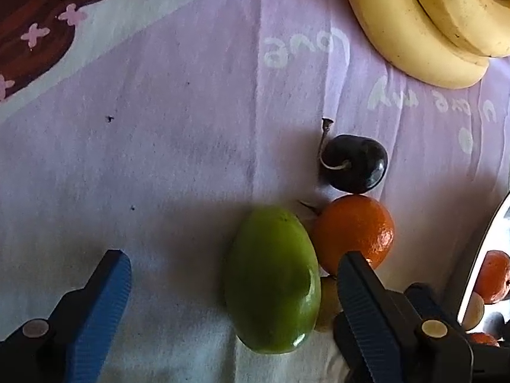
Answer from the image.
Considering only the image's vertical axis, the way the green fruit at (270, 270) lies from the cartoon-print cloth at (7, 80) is down.
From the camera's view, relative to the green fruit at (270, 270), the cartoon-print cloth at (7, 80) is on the left.
